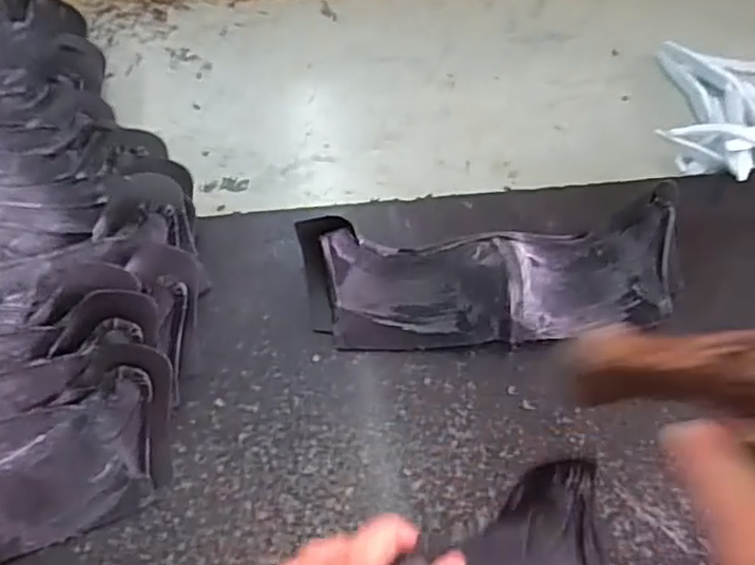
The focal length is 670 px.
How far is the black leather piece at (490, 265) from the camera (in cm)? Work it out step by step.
Endpoints: (307, 290), (675, 252)
Physical size ≈ 20.0 cm
Size in pixels = √((675 − 307)² + (290 − 252)²) = 370 px
Distance = focal length × physical size ÷ size in pixels = 670 × 20.0 ÷ 370 = 36.2 cm
